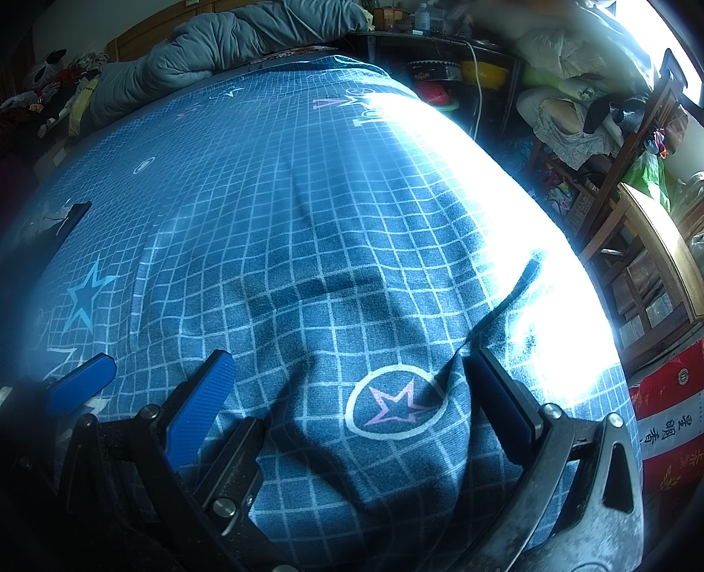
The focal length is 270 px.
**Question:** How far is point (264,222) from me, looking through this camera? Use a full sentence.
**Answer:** From where the picture was taken, point (264,222) is about 15.0 cm away.

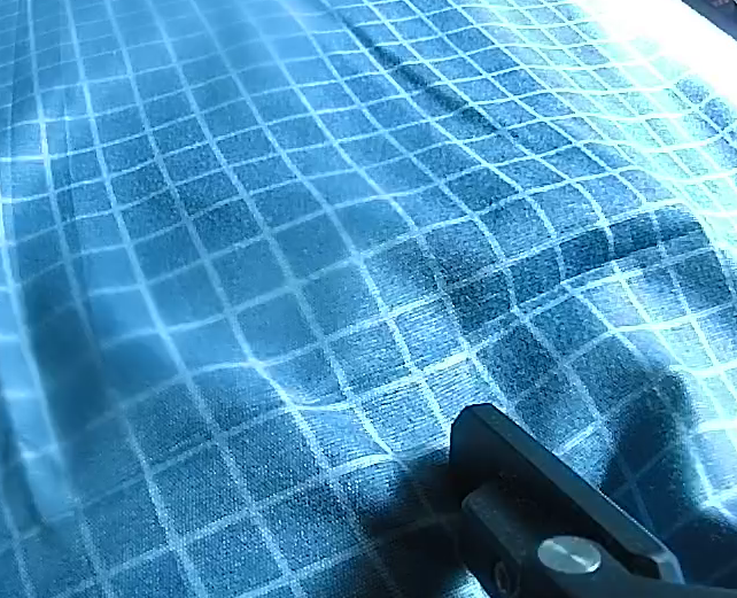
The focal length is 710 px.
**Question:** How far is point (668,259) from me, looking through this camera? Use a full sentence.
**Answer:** From where the picture was taken, point (668,259) is about 17.5 cm away.

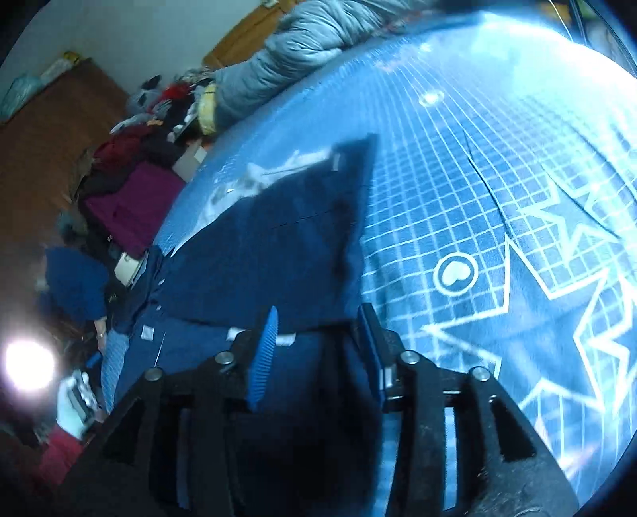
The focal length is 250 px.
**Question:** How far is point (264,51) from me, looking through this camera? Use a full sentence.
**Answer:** From where the picture was taken, point (264,51) is about 88.6 cm away.

